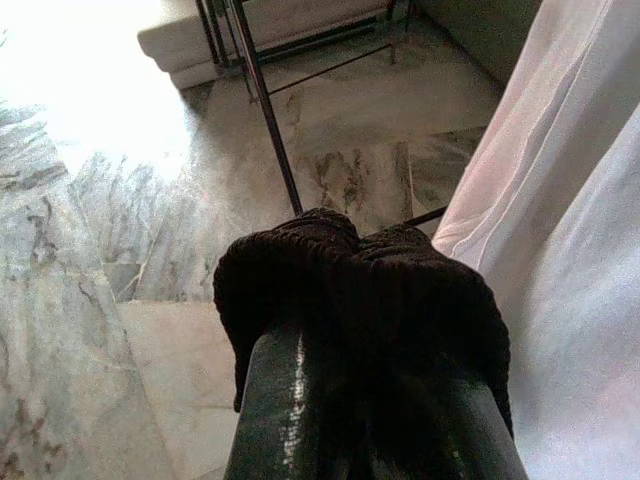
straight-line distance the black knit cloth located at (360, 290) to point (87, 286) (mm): 935
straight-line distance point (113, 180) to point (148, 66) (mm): 487
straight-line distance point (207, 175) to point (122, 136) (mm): 315
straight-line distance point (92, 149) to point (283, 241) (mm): 1214
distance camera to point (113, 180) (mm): 1010
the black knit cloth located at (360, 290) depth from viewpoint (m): 0.060
